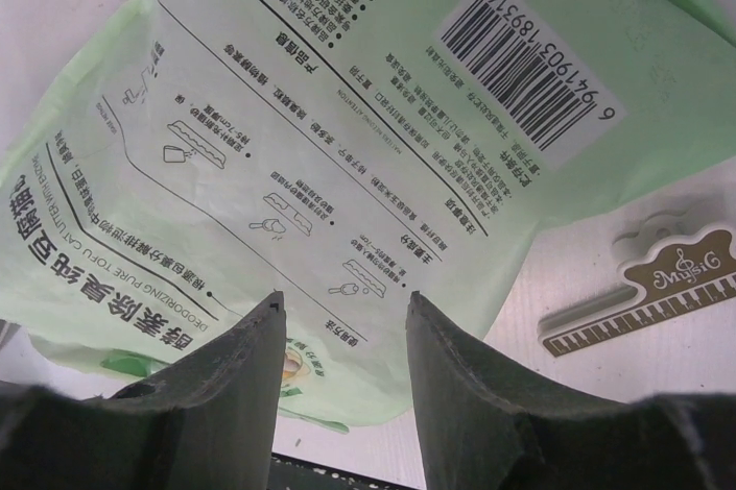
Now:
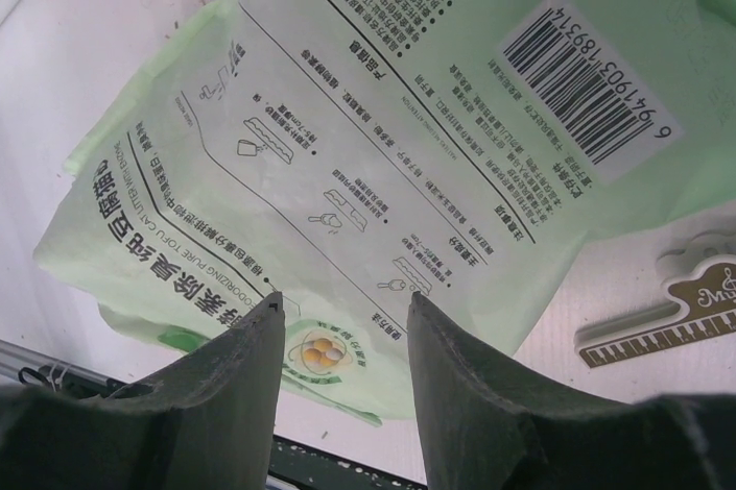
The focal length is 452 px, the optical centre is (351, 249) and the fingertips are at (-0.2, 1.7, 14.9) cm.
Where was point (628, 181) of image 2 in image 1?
[576, 166]
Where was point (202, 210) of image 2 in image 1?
[130, 224]
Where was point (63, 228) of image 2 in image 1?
out of view
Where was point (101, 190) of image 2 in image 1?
[19, 208]
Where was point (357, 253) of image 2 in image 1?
[305, 259]
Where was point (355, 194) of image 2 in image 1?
[297, 196]
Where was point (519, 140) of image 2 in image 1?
[464, 129]
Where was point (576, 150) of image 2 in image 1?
[522, 136]
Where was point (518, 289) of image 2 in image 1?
[474, 284]
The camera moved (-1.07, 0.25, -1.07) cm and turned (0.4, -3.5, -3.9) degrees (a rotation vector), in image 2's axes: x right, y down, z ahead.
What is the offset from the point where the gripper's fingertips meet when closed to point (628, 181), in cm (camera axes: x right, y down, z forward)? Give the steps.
In image 1: (576, 166)
Lens distortion: small, but the point shifts too little to triangulate reliably
Estimated depth ≈ 15.4 cm
Right of the camera ≈ 9.6 cm
Down from the camera ≈ -2.3 cm
Offset = (right, down, depth) - fingertips = (9.6, -2.3, 15.4) - (-0.2, 1.7, 14.9) = (9.8, -4.0, 0.5) cm
Between the fingers? no
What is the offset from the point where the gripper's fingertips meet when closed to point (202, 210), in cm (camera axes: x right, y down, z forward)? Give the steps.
In image 1: (130, 224)
Lens distortion: small
Without the rotation = (130, 224) rotated by (-0.4, 3.5, 3.9) degrees = (165, 214)
Disparity in x = 165 - 202 = -37 px
Pixels from centre = 165 - 351 = -186 px
Depth = (focal length * move right - pixels from centre * move ahead) / disparity = (452 * (-1.07) - (-186) * (-1.07)) / (-37) = (-483.64 - 199.02) / (-37) = -682.66 / (-37) = 18.5 cm
Right of the camera = (x - centre x) * depth / focal length = (202 - 351) * 18.5 / 452 = -6.1 cm
Down from the camera = (y - centre y) * depth / focal length = (210 - 249) * 18.5 / 452 = -1.6 cm
Offset = (right, down, depth) - fingertips = (-6.1, -1.6, 18.5) - (-0.2, 1.7, 14.9) = (-5.9, -3.3, 3.6) cm
Between the fingers? no
